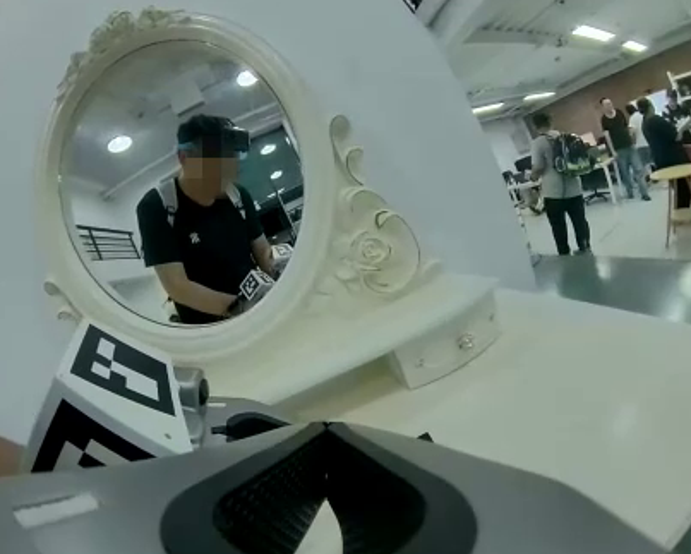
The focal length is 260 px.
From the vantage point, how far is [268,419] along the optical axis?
17.9cm

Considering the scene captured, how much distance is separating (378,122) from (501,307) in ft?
1.321

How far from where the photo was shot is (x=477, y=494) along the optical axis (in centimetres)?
4.7

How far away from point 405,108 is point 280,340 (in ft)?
1.617

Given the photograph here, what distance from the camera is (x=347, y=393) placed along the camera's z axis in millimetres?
393

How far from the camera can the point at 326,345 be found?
396 mm

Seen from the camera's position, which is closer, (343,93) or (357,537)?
(357,537)

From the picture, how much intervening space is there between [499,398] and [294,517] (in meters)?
0.270

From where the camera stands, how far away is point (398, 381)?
1.205ft

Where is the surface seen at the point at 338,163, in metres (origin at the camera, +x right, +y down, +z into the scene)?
(-0.010, -0.181, 0.400)

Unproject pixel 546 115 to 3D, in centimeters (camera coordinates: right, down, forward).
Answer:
(318.8, -260.7, 323.7)

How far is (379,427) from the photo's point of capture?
11.45 inches

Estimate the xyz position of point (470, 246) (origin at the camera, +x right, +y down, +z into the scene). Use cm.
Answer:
(25.9, -6.6, 51.1)

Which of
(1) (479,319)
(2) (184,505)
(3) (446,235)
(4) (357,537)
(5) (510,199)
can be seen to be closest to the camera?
(2) (184,505)

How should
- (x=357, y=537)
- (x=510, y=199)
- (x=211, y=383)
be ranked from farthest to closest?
(x=510, y=199) > (x=211, y=383) > (x=357, y=537)

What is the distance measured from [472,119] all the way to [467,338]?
504 mm

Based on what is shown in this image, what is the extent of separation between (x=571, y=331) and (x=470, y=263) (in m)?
0.252

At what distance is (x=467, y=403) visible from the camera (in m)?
0.267

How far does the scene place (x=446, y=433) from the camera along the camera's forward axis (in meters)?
0.242

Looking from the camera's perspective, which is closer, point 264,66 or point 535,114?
point 264,66

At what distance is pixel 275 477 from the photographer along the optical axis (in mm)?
62

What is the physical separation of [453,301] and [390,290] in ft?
0.383
